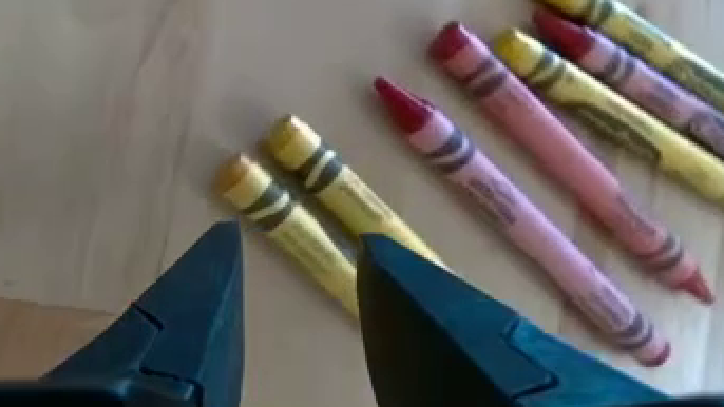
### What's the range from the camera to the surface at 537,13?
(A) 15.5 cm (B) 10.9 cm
A

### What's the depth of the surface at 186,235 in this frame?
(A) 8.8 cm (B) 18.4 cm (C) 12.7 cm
C

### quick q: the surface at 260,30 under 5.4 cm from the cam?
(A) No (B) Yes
A

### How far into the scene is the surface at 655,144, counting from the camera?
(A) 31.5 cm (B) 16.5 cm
B

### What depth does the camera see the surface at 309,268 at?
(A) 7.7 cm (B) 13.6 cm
B

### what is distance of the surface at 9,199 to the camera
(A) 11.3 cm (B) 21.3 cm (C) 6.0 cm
A

